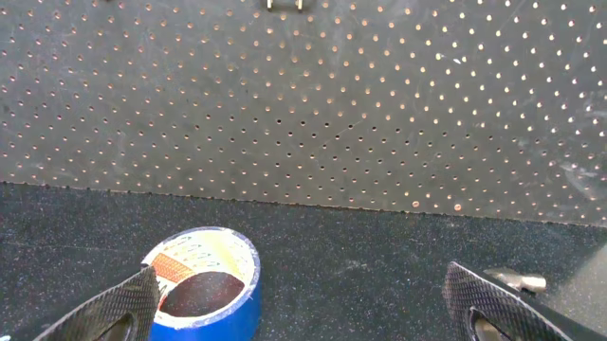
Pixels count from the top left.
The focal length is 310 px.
gripper move toward the blue tape at column 205, row 283: Left by 88 millimeters, down by 142 millimeters, forward by 120 millimeters.
